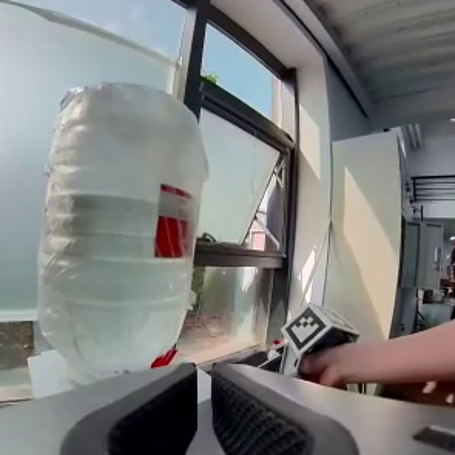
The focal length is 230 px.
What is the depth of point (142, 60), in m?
0.908
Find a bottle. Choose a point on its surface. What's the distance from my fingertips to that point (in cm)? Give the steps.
Where the fingertips would meet: pixel (216, 355), depth ~ 11.0 cm
Bottle: pixel (127, 167), depth ~ 28.5 cm
Ahead = object depth - fingertip depth = 28.5 - 11.0 = 17.5 cm
Right of the fingertips ~ -10.3 cm
Down from the fingertips ~ -15.8 cm
Distance = sqrt(ahead**2 + right**2 + down**2) = sqrt(17.5**2 + (-10.3)**2 + (-15.8)**2) = 25.7 cm
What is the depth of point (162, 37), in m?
0.952
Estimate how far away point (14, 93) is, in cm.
61.9
